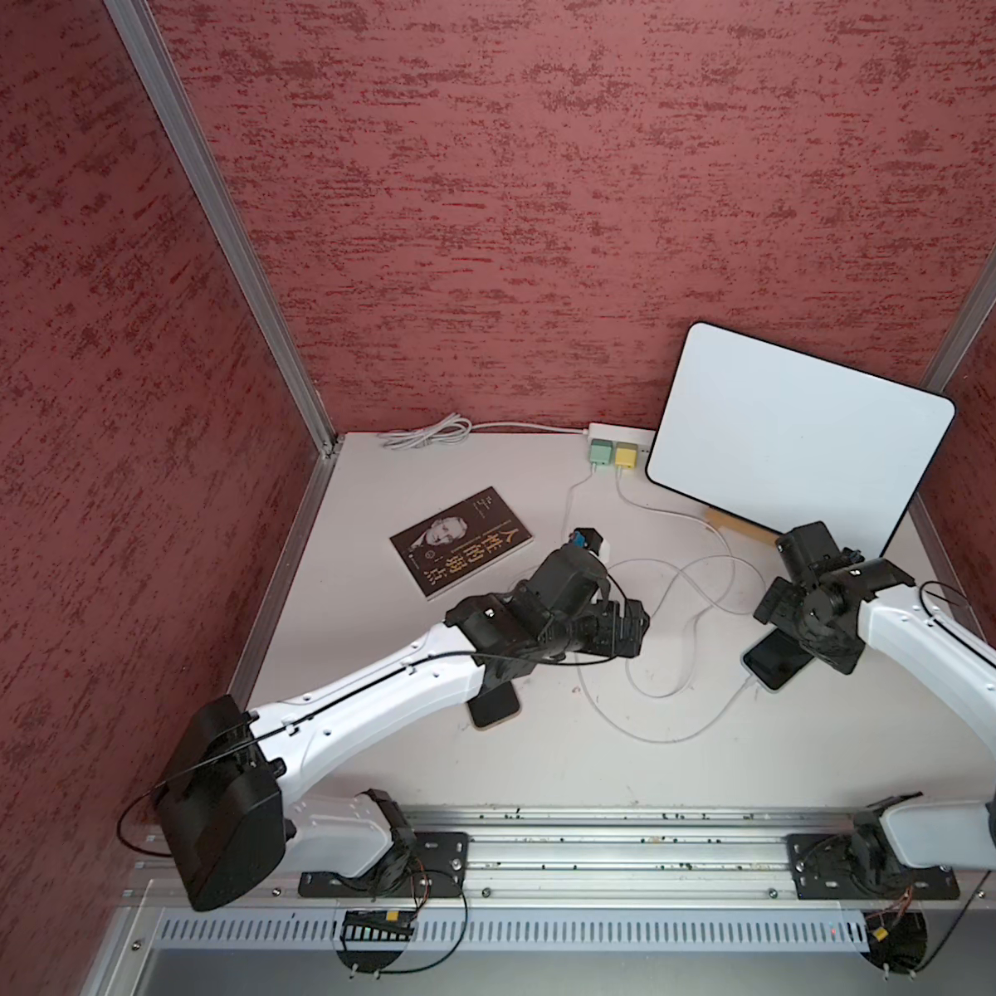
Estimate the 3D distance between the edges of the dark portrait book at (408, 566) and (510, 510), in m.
0.20
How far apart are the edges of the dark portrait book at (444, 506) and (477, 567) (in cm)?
14.5
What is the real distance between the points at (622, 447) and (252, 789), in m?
0.89
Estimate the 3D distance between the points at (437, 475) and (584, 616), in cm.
61.1
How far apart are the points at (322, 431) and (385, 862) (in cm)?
84.7
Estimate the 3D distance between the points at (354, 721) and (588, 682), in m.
0.50
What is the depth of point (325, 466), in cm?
123.4
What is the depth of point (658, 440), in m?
1.07
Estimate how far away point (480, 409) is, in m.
1.22
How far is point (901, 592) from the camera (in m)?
0.59
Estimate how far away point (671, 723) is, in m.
0.88
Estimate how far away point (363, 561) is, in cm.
103.9
